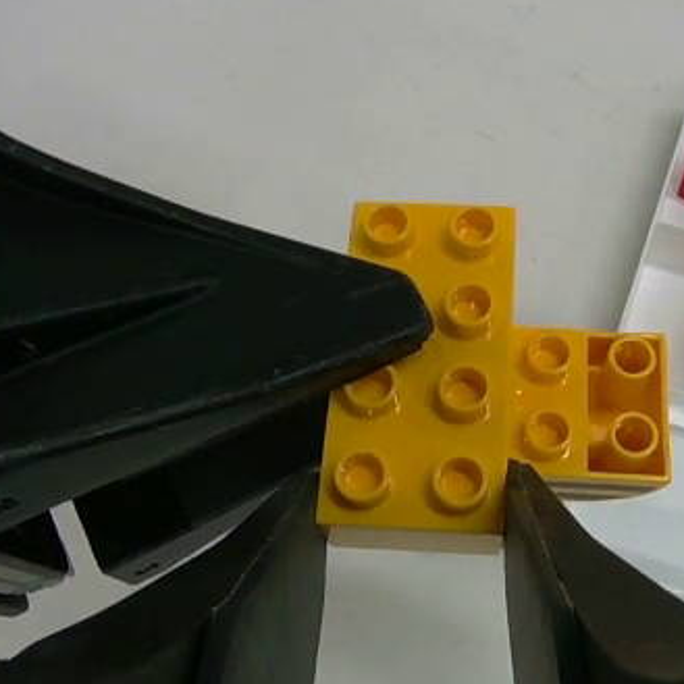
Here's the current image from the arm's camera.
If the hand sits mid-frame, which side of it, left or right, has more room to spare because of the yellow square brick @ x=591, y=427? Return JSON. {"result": "left"}
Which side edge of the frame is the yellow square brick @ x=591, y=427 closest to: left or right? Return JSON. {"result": "right"}
